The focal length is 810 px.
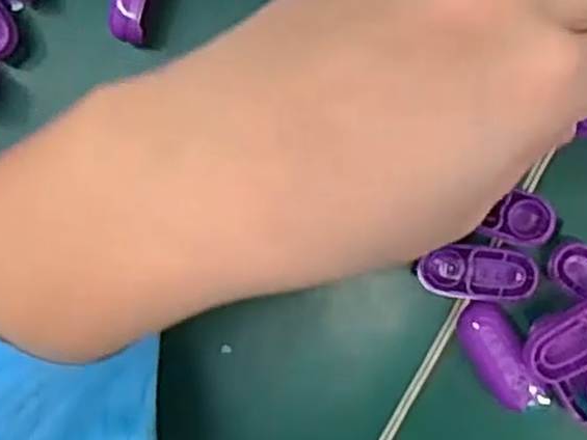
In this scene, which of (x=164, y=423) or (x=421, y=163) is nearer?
(x=421, y=163)

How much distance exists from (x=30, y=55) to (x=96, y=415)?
132 mm

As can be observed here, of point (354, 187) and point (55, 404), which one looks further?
point (55, 404)

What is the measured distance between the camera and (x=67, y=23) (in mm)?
278

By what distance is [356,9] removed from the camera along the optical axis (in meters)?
0.169

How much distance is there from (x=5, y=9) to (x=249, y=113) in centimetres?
14.0

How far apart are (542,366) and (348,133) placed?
100 millimetres

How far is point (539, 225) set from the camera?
23.1 centimetres

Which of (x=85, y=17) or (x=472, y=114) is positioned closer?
(x=472, y=114)

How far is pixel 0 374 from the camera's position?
0.571 ft

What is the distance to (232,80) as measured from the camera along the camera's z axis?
6.57 inches

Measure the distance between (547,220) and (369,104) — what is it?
0.305 ft

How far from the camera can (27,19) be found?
27.0cm

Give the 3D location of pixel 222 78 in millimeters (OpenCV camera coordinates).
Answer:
(-15, -29, 167)

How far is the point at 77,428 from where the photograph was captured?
19.7cm

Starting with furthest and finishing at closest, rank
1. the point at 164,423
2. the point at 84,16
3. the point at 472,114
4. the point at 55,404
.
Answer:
the point at 84,16
the point at 164,423
the point at 55,404
the point at 472,114

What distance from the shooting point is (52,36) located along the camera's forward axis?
276 mm

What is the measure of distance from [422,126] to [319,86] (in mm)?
22

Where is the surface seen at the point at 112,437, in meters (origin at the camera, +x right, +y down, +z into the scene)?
(-0.046, 0.055, 0.208)

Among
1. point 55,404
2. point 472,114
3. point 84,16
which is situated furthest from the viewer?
point 84,16

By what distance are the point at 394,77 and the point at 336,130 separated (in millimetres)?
16

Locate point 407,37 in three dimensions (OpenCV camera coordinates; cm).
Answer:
(2.3, -3.7, 16.4)

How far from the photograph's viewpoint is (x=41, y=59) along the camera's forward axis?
27.7cm
